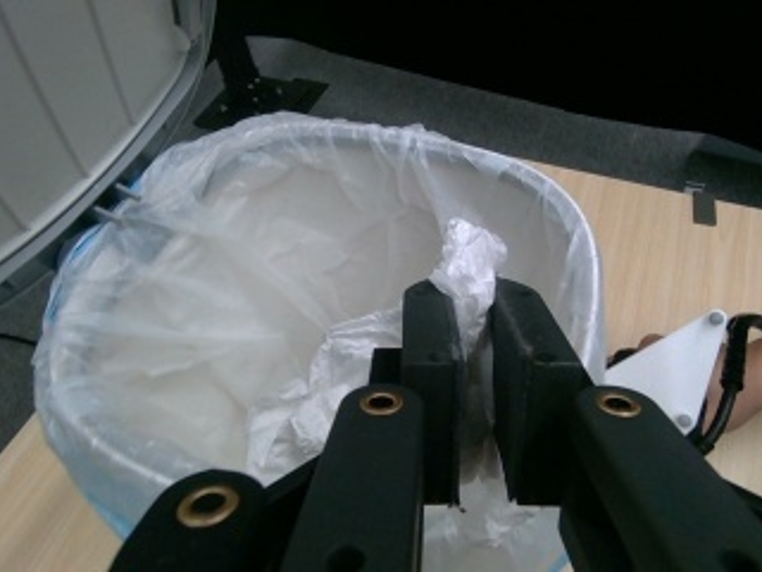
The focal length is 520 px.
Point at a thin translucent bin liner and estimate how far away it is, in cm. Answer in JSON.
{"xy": [279, 234], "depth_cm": 31.8}
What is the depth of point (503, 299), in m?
0.10
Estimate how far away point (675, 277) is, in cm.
48.6
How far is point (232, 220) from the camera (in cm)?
27.9
